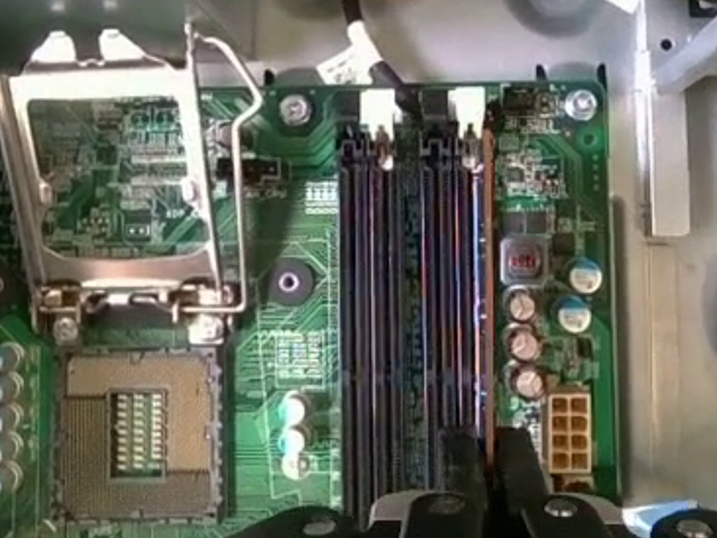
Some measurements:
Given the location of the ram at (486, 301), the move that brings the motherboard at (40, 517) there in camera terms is 0.110 m right, 0.055 m up and 0.007 m back.
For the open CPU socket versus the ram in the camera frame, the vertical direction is down.
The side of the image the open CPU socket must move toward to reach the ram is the right.
